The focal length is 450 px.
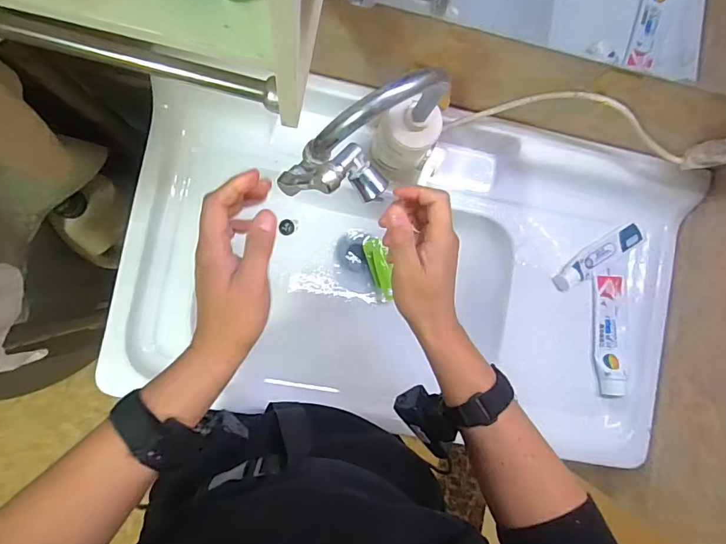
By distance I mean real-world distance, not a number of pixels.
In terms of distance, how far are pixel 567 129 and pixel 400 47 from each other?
271mm

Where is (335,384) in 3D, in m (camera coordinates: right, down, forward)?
(-0.049, 0.200, 0.799)

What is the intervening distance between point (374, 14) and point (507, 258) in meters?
0.42

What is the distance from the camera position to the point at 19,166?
532mm

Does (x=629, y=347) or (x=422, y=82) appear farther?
(x=629, y=347)

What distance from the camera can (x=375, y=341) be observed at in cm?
80.9

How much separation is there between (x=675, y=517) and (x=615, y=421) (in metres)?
0.14

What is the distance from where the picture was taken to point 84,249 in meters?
0.94

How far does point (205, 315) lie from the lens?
1.124ft

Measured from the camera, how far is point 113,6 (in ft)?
0.90

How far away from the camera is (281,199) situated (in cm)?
74.1

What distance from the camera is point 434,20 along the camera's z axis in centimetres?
45.1

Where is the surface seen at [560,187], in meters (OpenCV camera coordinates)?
(0.305, -0.131, 0.687)

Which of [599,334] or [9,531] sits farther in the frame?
[599,334]

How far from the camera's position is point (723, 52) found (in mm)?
709

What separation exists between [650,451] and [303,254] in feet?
2.06

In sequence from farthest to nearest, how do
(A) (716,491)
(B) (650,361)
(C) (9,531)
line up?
(B) (650,361), (A) (716,491), (C) (9,531)

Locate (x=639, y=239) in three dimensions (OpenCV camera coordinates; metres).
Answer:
(0.445, -0.052, 0.719)

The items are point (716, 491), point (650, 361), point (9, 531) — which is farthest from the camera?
point (650, 361)

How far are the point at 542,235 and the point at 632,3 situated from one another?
1.344ft

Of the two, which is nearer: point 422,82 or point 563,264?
point 422,82

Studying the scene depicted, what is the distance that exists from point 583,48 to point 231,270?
70.4 centimetres

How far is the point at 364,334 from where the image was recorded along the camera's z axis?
808mm
